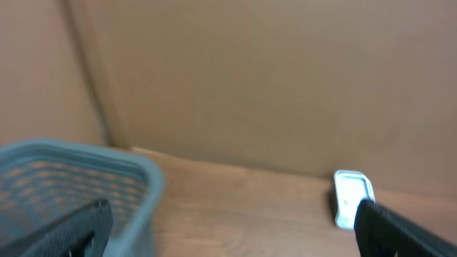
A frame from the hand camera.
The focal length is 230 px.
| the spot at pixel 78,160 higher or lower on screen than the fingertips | higher |
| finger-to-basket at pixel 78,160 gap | 0.393 m |
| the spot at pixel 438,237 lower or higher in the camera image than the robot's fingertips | lower |
